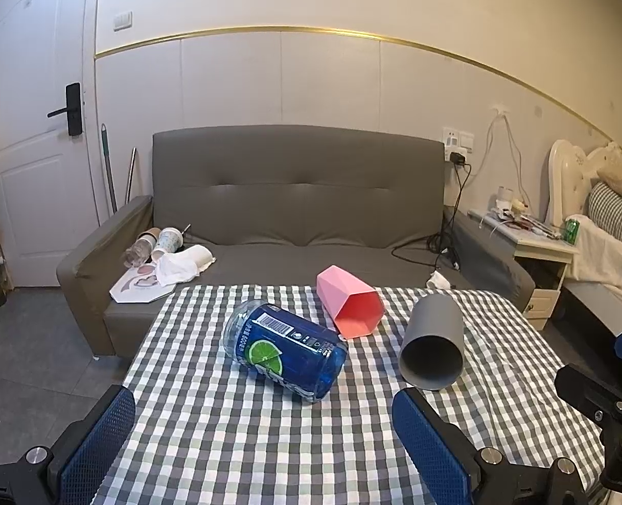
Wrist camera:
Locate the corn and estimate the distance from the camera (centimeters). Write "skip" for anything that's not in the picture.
skip
Can you see the grey sofa?
Yep.
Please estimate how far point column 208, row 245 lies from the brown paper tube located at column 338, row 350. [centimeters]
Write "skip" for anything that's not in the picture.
skip
In this picture, how far from the camera is the checked table located at column 254, row 486? [centimeters]
Write "skip" for anything that's not in the picture.
Roughly 18.6 cm.
